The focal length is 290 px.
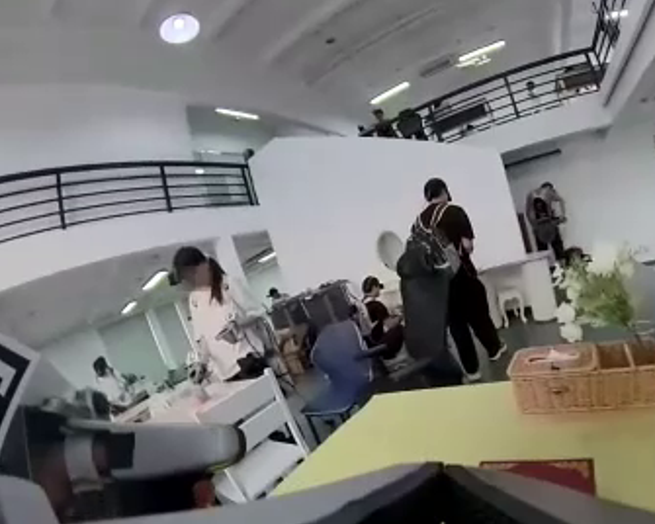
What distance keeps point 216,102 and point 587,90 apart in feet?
19.766

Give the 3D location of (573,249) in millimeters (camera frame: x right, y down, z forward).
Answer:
(4168, -414, 3985)

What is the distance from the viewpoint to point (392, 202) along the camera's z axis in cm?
386.0

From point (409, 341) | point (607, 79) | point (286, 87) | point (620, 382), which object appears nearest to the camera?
point (620, 382)

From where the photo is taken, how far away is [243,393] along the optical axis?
1142 millimetres

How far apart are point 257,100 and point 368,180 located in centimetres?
319.0

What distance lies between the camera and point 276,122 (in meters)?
6.111

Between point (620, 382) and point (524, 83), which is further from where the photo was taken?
point (524, 83)

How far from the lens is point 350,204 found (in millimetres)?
4236

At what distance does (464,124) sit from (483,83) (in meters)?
0.791

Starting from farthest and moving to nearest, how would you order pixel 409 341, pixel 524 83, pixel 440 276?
pixel 524 83
pixel 409 341
pixel 440 276

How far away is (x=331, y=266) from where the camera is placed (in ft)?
14.878

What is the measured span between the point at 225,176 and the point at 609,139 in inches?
254.95

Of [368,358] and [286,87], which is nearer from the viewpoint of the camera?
[368,358]

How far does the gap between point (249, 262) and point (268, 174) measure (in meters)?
1.786

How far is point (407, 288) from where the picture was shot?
5.640 ft

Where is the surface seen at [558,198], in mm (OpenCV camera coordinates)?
(3781, -1294, 4058)

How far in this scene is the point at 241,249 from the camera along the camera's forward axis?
18.489 ft

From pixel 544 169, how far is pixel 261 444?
557.3cm

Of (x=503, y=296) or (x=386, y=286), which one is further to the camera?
(x=386, y=286)

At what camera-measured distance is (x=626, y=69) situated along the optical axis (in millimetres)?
1951

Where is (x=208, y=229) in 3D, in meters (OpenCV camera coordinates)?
(-1.791, -0.501, 4.718)

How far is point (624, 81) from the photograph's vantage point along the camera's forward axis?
6.957ft
